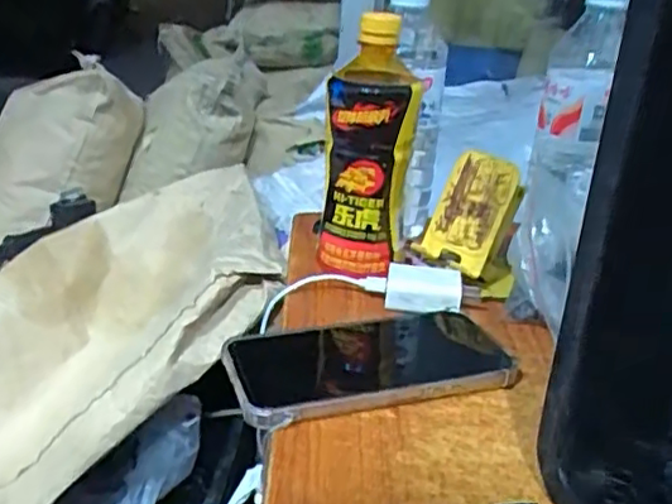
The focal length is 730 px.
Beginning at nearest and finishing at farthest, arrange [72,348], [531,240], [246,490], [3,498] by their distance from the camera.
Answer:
[531,240] < [246,490] < [3,498] < [72,348]

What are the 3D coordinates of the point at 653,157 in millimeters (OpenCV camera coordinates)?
(140, -42, 321)

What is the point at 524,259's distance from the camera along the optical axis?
1.621ft

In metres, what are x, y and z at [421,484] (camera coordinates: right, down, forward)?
(0.042, 0.115, 0.360)

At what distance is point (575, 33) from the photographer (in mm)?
538

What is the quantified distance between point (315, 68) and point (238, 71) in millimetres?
312

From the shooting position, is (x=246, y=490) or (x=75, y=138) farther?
(x=75, y=138)

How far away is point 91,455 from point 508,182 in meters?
0.450

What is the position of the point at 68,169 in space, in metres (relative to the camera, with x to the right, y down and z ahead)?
(-0.519, -0.159, 1.418)

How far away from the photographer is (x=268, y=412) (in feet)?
1.267

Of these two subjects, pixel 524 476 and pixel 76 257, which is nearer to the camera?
pixel 524 476

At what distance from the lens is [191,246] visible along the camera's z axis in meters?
0.794

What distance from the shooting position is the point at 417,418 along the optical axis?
409 mm

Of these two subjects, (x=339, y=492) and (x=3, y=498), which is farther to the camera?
(x=3, y=498)

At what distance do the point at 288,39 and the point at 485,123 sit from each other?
0.785 meters

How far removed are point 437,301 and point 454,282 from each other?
0.027 meters

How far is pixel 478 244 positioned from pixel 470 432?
0.574ft

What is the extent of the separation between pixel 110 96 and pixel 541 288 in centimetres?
103.1

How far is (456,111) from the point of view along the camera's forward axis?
1.133m

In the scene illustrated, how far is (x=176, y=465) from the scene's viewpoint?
0.774 metres

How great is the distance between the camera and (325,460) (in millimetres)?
373

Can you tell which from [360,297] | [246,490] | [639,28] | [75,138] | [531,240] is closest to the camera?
[639,28]

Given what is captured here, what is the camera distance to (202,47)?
217.8 centimetres
